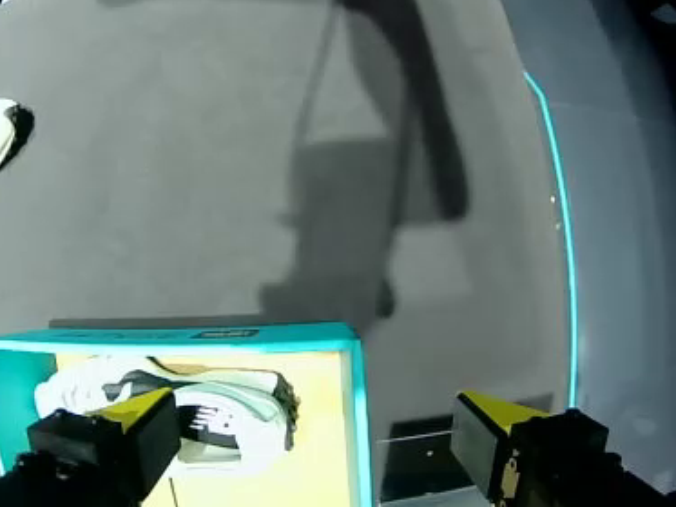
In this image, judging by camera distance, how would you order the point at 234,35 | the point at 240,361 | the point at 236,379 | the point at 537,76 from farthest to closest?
the point at 537,76
the point at 234,35
the point at 240,361
the point at 236,379

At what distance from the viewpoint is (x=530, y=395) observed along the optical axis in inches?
16.04

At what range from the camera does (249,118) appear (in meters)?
0.412

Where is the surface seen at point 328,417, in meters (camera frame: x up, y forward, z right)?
(-0.177, 0.389, -0.010)

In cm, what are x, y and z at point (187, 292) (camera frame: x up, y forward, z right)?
(-4.2, 39.1, -16.2)

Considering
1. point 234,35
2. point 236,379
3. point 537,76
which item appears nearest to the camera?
point 236,379

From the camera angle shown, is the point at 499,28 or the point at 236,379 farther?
the point at 499,28

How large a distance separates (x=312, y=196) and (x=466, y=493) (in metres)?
0.395

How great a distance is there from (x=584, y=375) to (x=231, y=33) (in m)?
1.571

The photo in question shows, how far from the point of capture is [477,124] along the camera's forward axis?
1.412ft

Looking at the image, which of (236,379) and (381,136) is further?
(381,136)

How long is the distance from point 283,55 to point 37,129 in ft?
1.188

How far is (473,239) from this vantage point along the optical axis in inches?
16.43

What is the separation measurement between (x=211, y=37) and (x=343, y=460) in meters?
0.538

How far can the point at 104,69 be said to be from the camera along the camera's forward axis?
406 mm

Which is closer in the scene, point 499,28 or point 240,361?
point 240,361

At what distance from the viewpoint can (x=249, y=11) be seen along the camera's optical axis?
0.423m

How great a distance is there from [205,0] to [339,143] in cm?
29.1

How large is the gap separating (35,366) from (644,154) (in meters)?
2.122

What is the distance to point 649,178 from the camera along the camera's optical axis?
1.310 meters

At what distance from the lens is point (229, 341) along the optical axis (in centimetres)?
28.0

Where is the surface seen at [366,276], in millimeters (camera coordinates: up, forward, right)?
(-24, 406, 31)

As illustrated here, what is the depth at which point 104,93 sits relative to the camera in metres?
0.404
